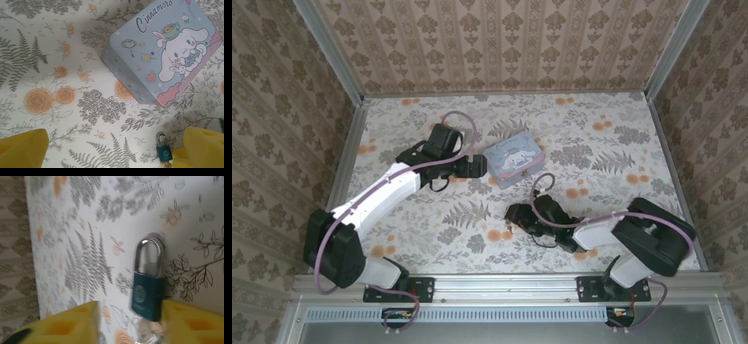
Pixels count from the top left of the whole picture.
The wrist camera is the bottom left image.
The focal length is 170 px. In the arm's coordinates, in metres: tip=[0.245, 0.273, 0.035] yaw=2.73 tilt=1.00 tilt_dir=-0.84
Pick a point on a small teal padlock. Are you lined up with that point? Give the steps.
Small teal padlock: at (147, 296)
Where the gripper would land if lowered straight down: (148, 302)
Gap right in the image ≈ 0.000 m
Gap up in the image ≈ 0.003 m
Image right, in the arm's axes = (cos(yaw), sin(yaw)) = (cos(2.73), sin(2.73)) = (-0.916, 0.400)
Image up, in the arm's axes = (-sin(yaw), cos(yaw)) = (-0.400, -0.916)
Move = gap right × image right + gap up × image up = 0.000 × (-0.916, 0.400) + 0.003 × (-0.400, -0.916) = (-0.001, -0.003) m
Goal = tip + move = (0.245, 0.273) + (-0.001, -0.003) = (0.244, 0.270) m
Length of the move = √((-0.001)² + (-0.003)²) = 0.003 m
Lined up (within 0.02 m)? 0.003 < 0.02, so yes
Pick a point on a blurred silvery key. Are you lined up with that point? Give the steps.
Blurred silvery key: at (147, 333)
Where the gripper would land if lowered straight down: (148, 302)
Gap right in the image ≈ -0.013 m
Gap up in the image ≈ -0.030 m
Image right, in the arm's axes = (cos(yaw), sin(yaw)) = (cos(2.73), sin(2.73)) = (-0.916, 0.400)
Image up, in the arm's axes = (-sin(yaw), cos(yaw)) = (-0.400, -0.916)
Move = gap right × image right + gap up × image up = -0.013 × (-0.916, 0.400) + (-0.030) × (-0.400, -0.916) = (0.024, 0.022) m
Goal = tip + move = (0.245, 0.273) + (0.024, 0.022) = (0.269, 0.295) m
Length of the move = √(0.024² + 0.022²) = 0.033 m
Lined up (within 0.02 m)? 0.033 ≥ 0.02, so no
